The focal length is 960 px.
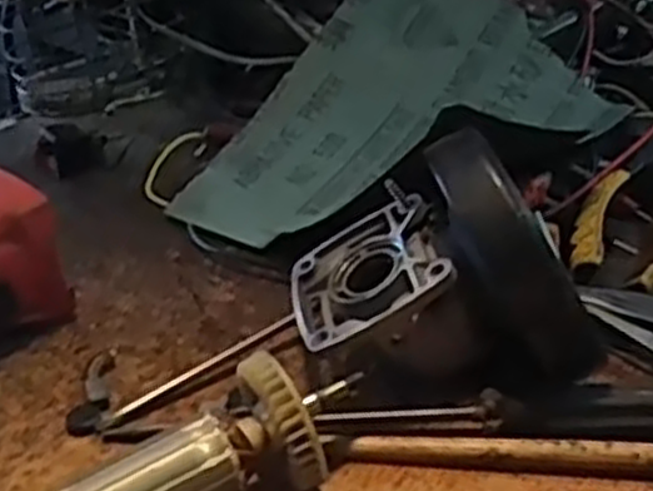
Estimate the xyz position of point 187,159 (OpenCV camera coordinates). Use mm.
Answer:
(-85, -52, 591)

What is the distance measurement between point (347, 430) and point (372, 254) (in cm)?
7.1

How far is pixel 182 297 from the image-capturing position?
46.3 cm

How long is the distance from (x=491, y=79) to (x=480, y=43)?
30 mm

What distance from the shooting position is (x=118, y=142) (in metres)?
0.587

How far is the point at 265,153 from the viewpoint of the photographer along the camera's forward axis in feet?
1.766

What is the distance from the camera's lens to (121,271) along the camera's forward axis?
0.485m

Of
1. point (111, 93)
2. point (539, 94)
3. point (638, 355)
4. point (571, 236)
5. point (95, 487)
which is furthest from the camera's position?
point (111, 93)

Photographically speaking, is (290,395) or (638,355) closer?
(290,395)

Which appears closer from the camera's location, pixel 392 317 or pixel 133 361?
pixel 392 317

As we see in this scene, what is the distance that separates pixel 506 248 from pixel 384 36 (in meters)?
0.268

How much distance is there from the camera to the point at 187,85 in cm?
66.6

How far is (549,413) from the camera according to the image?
359 millimetres

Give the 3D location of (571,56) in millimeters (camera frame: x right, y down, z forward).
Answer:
(160, -123, 621)

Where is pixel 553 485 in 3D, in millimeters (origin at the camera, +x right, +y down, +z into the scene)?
(82, 87, 348)

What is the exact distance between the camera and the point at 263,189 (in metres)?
0.516

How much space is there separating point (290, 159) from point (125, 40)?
0.213 meters

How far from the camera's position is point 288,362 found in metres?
0.412

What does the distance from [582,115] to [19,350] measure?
1.066ft

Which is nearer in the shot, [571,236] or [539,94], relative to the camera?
[571,236]

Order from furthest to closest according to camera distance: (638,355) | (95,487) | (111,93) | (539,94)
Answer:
(111,93), (539,94), (638,355), (95,487)

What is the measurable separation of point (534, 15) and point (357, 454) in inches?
13.99

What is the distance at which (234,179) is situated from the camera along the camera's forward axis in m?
0.526
